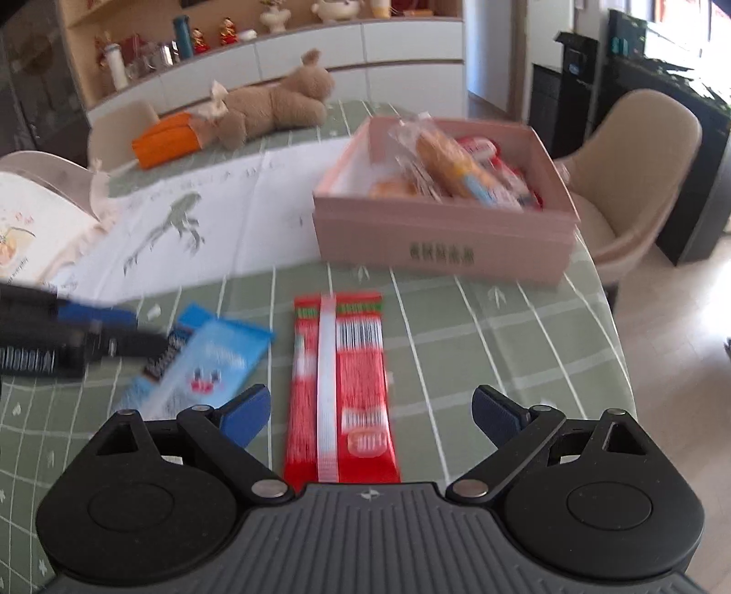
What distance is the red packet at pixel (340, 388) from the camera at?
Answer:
7.7 inches
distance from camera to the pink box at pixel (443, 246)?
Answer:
9.6 inches
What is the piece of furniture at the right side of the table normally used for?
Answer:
sitting on
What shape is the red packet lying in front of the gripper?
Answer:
rectangular
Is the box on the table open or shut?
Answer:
open
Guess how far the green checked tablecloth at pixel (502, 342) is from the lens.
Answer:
8.6 inches
